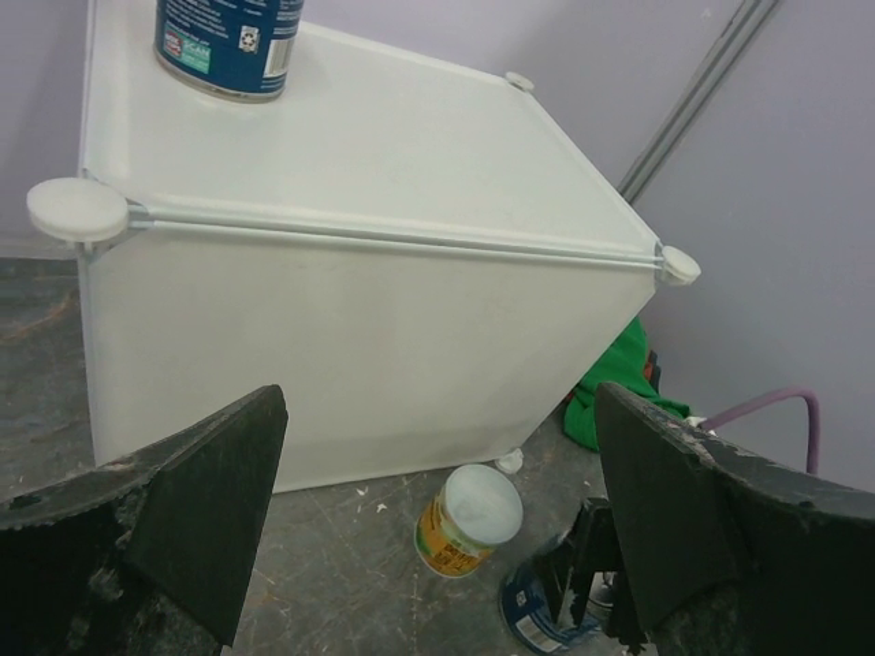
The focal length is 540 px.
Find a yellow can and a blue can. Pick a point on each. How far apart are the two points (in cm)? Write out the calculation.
Yellow can: at (475, 513), depth ≈ 46.3 cm
Blue can: at (226, 48), depth ≈ 32.2 cm
Gap in the image plane ≈ 36.7 cm
Depth gap = 46.3 − 32.2 = 14.1 cm
Total distance = √(gap in the image plane² + depth gap²) = √(36.7² + 14.1²) = 39.3 cm
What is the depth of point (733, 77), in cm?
75.8
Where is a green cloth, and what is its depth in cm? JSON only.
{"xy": [621, 365], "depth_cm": 73.4}
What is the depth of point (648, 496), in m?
0.11
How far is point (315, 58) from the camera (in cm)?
43.8
